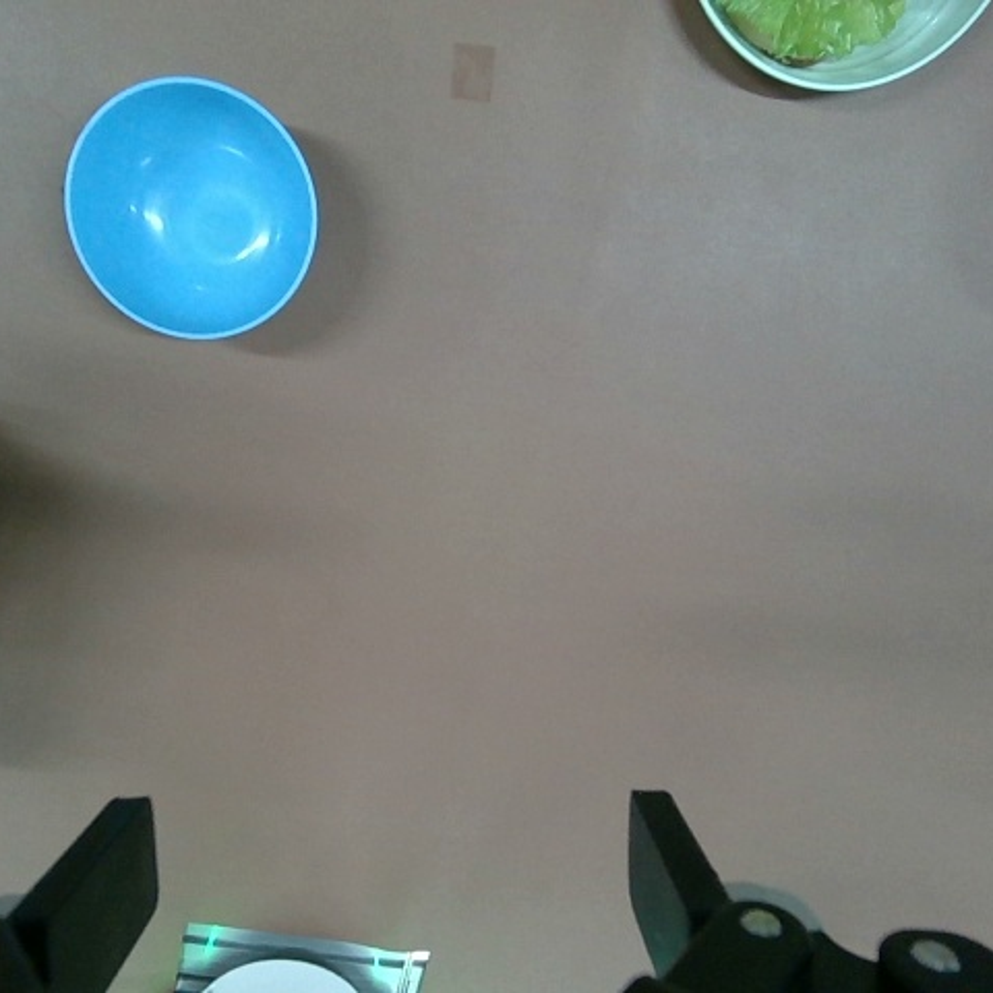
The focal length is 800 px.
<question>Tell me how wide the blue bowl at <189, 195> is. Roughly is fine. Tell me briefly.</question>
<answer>Roughly 134 millimeters.</answer>
